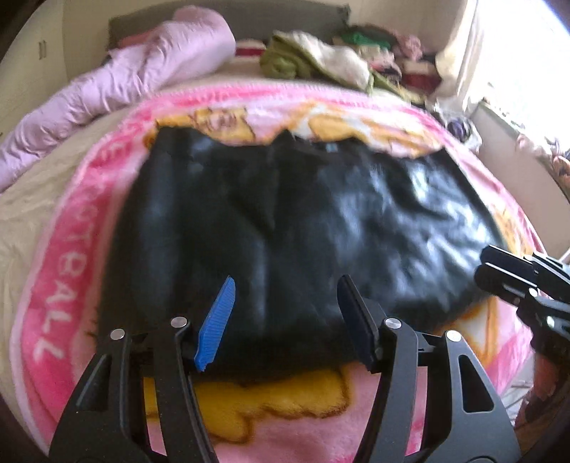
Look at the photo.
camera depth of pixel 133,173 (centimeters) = 25.3
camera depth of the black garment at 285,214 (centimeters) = 18.5
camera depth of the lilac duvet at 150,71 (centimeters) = 48.1
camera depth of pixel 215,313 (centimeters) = 8.5
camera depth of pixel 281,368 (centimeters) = 12.2
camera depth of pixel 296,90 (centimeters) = 56.0
